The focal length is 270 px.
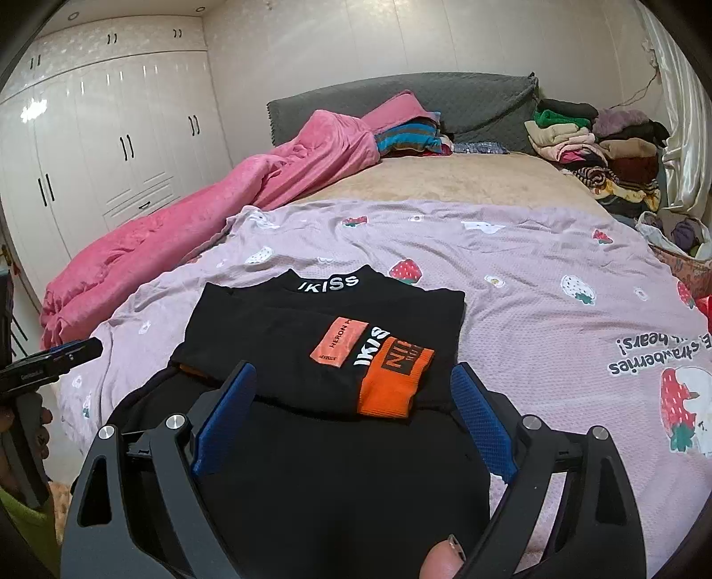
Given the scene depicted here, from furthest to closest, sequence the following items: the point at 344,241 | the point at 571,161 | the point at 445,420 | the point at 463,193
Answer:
the point at 571,161 → the point at 463,193 → the point at 344,241 → the point at 445,420

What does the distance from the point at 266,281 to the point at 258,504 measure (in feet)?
1.120

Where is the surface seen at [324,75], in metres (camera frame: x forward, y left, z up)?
(1.761, 0.250, 1.838)

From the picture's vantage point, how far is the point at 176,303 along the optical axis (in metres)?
0.458

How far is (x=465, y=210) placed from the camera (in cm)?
57.4

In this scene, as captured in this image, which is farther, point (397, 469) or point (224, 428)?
point (397, 469)

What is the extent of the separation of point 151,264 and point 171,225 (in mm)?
176

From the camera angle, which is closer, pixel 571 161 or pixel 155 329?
pixel 155 329

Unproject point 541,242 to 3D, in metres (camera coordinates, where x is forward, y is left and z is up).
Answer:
(0.430, -0.363, 0.097)

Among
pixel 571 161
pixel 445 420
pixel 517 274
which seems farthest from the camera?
pixel 571 161

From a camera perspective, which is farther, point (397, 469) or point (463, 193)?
point (463, 193)

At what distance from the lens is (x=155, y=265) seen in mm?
563

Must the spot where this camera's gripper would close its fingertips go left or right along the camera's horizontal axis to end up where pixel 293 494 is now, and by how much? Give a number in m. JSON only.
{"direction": "left", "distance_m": 0.049}

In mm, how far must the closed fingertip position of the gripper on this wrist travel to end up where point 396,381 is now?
126

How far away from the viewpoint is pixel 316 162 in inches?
42.09

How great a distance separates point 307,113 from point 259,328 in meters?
2.124

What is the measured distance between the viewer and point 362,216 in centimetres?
66.7

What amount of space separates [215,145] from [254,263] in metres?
2.669

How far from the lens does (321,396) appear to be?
239mm

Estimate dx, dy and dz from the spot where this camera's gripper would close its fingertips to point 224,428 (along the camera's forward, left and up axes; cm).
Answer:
(-5.3, 4.5, -0.9)

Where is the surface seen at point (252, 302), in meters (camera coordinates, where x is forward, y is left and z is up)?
(0.398, 0.154, -0.014)

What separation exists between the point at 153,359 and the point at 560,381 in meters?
0.545

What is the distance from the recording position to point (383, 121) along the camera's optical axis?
57.82 inches

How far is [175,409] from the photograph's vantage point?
0.246m

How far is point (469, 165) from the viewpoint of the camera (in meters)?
1.118

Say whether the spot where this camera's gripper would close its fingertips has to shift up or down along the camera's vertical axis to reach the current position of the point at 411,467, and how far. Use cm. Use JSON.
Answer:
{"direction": "down", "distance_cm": 10.1}

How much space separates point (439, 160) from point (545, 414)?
139.3 cm
